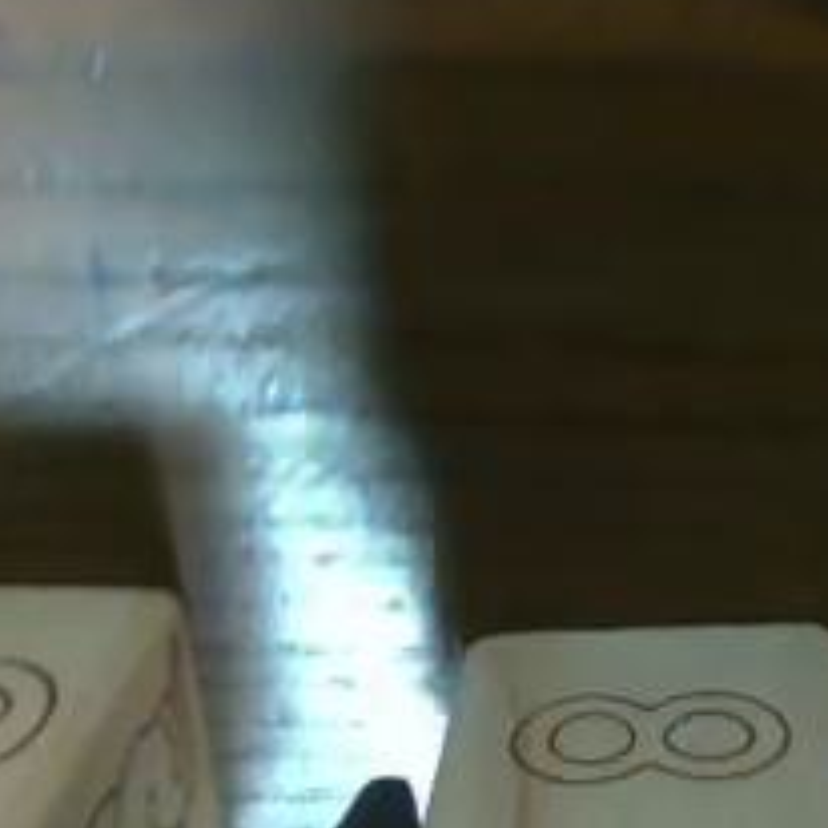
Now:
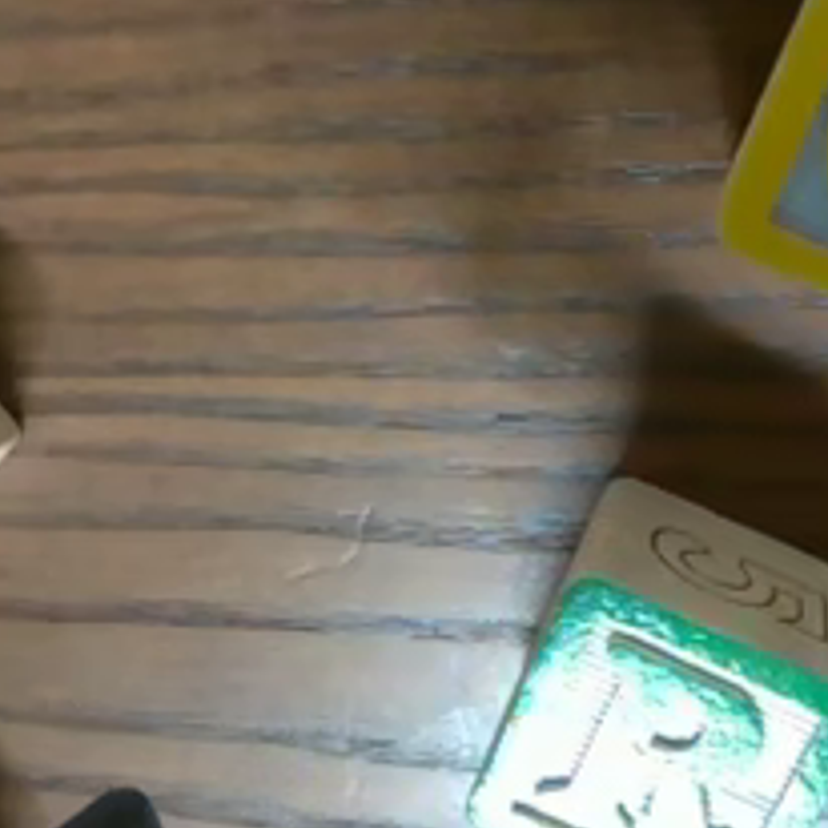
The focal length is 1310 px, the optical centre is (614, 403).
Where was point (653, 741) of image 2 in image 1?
out of view
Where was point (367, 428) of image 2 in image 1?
out of view
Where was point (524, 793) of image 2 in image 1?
out of view
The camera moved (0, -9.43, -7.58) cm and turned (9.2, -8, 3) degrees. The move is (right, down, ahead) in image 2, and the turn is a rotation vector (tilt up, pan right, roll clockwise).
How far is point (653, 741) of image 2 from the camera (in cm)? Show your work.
Match in image 1: out of view, so can't triangulate
Depth ≈ 12.1 cm
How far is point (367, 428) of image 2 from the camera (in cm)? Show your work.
Match in image 1: out of view, so can't triangulate
Depth ≈ 14.9 cm
